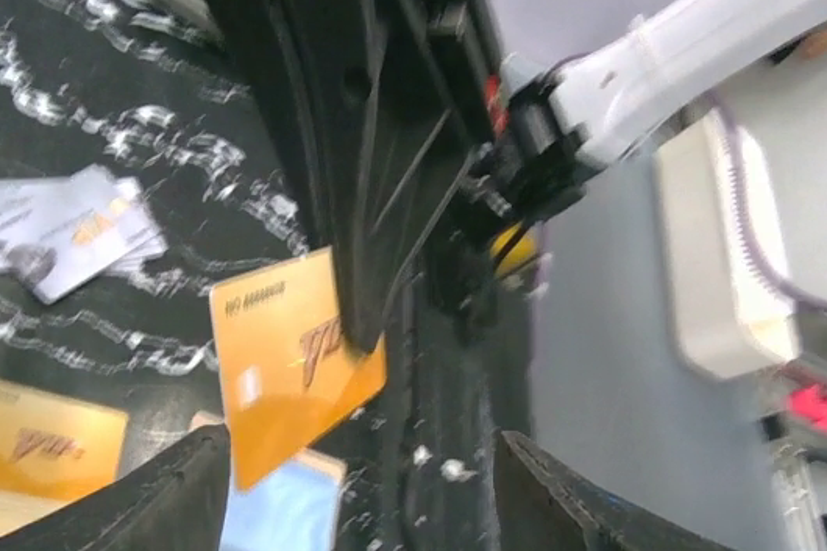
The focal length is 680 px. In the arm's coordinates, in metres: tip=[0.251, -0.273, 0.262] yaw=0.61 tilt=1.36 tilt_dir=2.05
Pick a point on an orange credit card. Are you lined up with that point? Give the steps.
Orange credit card: pixel (295, 376)
Where the gripper would land if lowered vertically: (273, 486)
Gap right in the picture ≈ 0.002 m
Gap up in the picture ≈ 0.030 m
Picture right, in the arm's axes = (cos(yaw), sin(yaw)) = (cos(0.61), sin(0.61)) = (0.820, 0.573)
Picture up, in the arm's axes = (-sin(yaw), cos(yaw)) = (-0.573, 0.820)
Move = gap right * picture right + gap up * picture up = 0.002 * (0.820, 0.573) + 0.030 * (-0.573, 0.820) = (-0.016, 0.026) m
Target = tip + move = (0.251, -0.273) + (-0.016, 0.026) = (0.235, -0.247) m
Distance to move = sqrt((-0.016)^2 + 0.026^2) = 0.031 m
Lined up (within 0.02 m)? 0.031 >= 0.02, so no
